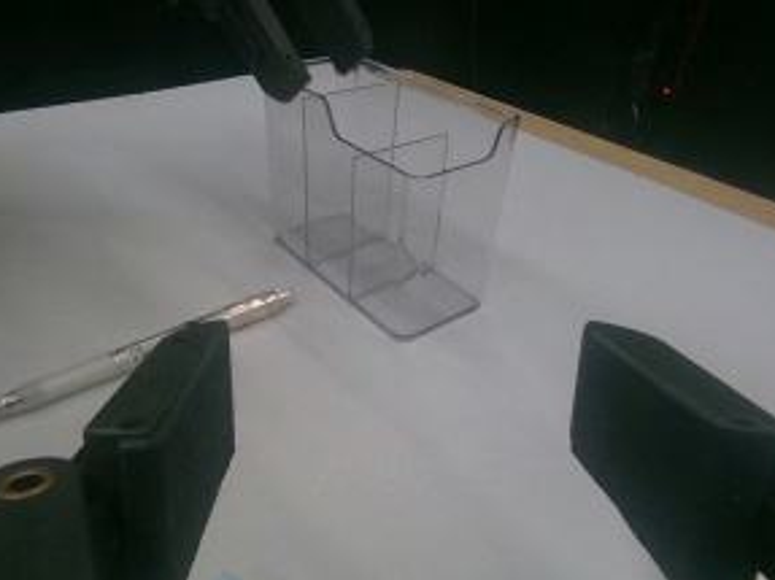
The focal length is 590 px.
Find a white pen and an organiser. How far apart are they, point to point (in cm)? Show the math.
White pen: pixel (112, 365), depth: about 26.0 cm
Organiser: pixel (341, 168), depth: about 27.4 cm
Offset in the image plane: about 13.7 cm
Depth offset = 27.4 - 26.0 = 1.4 cm
Total distance = sqrt(offset in the image plane^2 + depth offset^2) = sqrt(13.7^2 + 1.4^2) = 13.8 cm
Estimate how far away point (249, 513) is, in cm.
21.1
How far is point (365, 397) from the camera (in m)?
0.26
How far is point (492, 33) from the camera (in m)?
1.51
